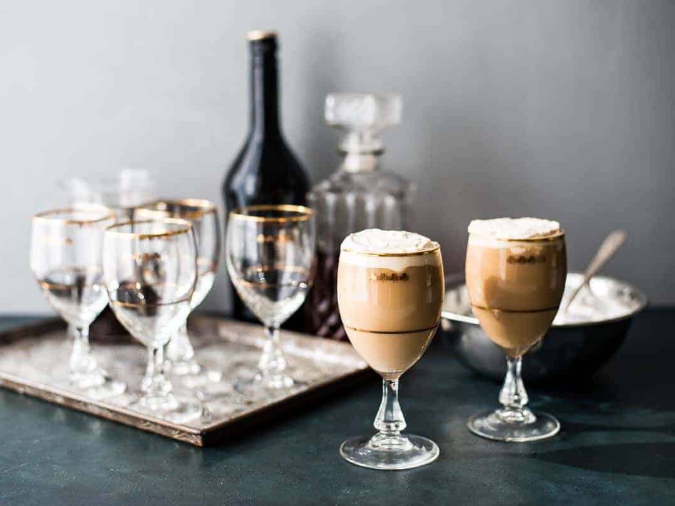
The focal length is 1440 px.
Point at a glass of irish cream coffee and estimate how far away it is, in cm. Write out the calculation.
Position in the image: (390, 331)
Edges: (390, 231), (390, 467)
Size in pixels = 467 − 231 = 236 px
True size ≈ 16.7 cm
Depth = focal length × true size ÷ size in pixels = 1440 × 16.7 ÷ 236 = 101.9 cm
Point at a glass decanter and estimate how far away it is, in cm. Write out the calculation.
Position in the image: (354, 195)
Edges: (325, 337), (375, 95)
Size in pixels = √((375 − 325)² + (337 − 95)²) = 247 px
True size ≈ 22.4 cm
Depth = focal length × true size ÷ size in pixels = 1440 × 22.4 ÷ 247 = 130.6 cm
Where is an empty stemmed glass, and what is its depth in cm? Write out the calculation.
Position in the image: (153, 299)
Edges: (145, 220), (165, 417)
Size in pixels = √((165 − 145)² + (417 − 220)²) = 198 px
True size ≈ 15.0 cm
Depth = focal length × true size ÷ size in pixels = 1440 × 15.0 ÷ 198 = 109.1 cm
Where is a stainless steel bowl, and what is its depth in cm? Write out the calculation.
Position in the image: (554, 345)
Edges: (443, 341), (629, 327)
Size in pixels = √((629 − 443)² + (341 − 327)²) = 187 px
True size ≈ 14.8 cm
Depth = focal length × true size ÷ size in pixels = 1440 × 14.8 ÷ 187 = 114.0 cm
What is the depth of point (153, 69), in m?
1.388
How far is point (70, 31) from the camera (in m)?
1.387
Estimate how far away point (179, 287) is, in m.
1.095
